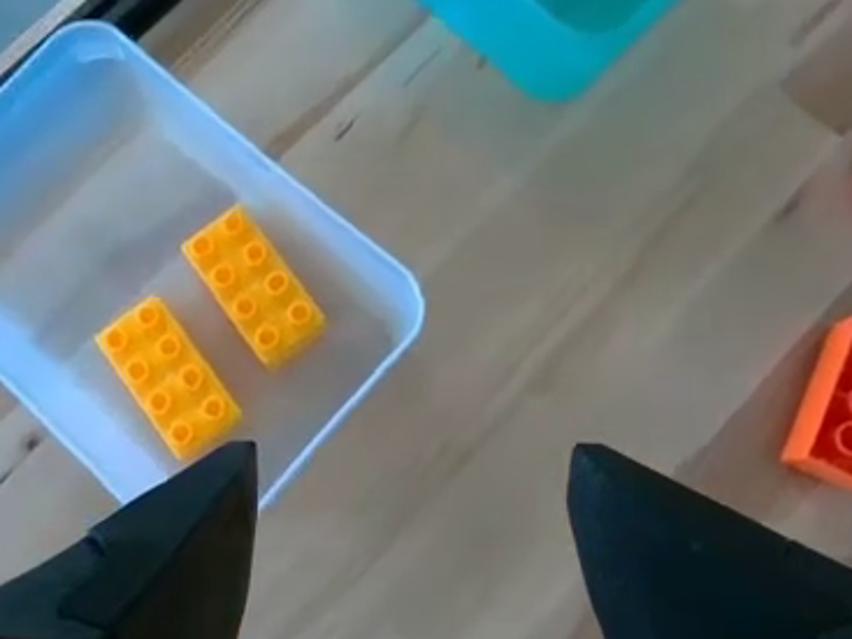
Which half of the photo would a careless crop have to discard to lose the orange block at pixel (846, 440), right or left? Right.
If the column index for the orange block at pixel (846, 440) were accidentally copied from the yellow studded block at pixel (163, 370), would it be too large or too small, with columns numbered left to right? Too small.
